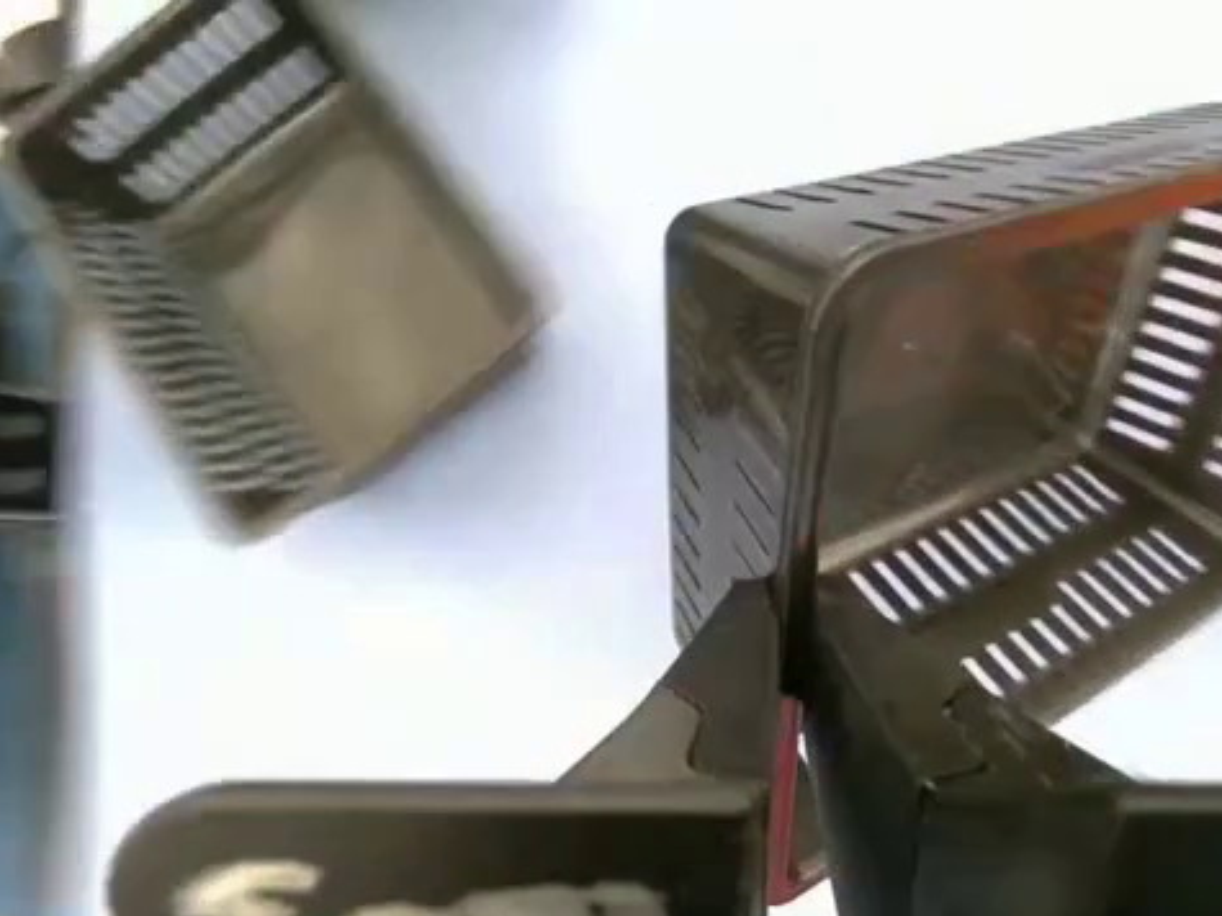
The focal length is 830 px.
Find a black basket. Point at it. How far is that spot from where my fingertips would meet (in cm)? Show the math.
Where the fingertips would meet: at (779, 607), depth ≈ 10.9 cm
Black basket: at (291, 279), depth ≈ 29.6 cm
Forward = object depth - fingertip depth = 29.6 - 10.9 = 18.7 cm
Right of the fingertips ≈ -15.6 cm
Down from the fingertips ≈ -8.5 cm
Straight-line distance = √(forward² + right² + down²) = √(18.7² + (-15.6)² + (-8.5)²) = 25.8 cm
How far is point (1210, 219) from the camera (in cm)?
18.1
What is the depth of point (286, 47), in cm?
28.8
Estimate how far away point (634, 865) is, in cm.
3.5
